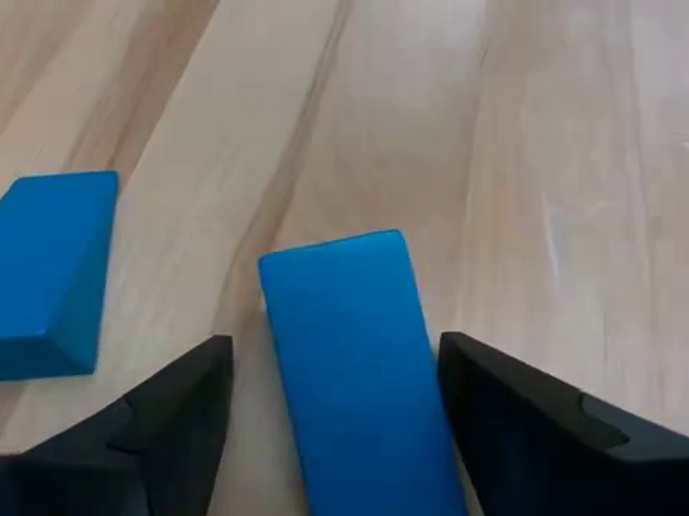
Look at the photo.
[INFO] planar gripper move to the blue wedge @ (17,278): Left: 68 mm, then up: 19 mm
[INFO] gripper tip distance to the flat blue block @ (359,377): 16 mm
